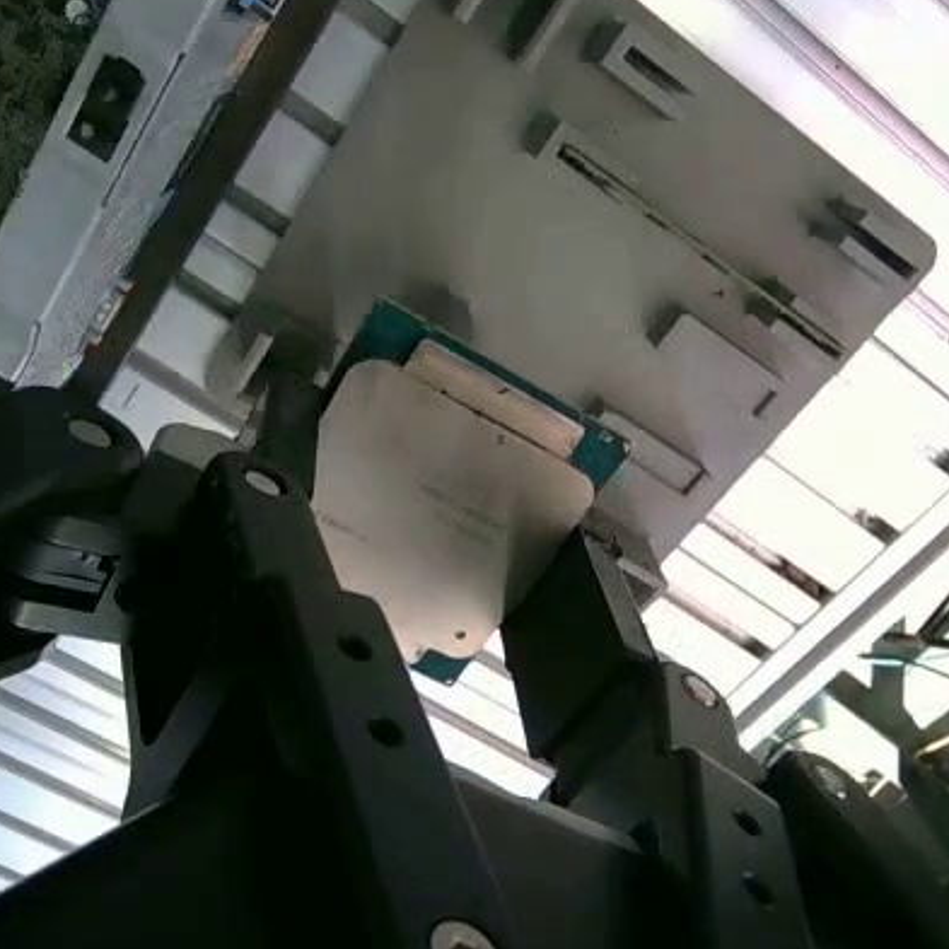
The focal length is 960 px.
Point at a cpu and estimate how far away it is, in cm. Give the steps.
Pixel: (443, 488)
Edges: (327, 402), (540, 569)
Size in the image = √((540 - 327)² + (569 - 402)²) = 271 px
Actual size ≈ 4.3 cm
Distance = focal length × actual size / size in the image = 960 × 4.3 / 271 = 15.2 cm
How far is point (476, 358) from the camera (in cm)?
14.0
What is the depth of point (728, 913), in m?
0.08
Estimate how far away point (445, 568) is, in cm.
15.2
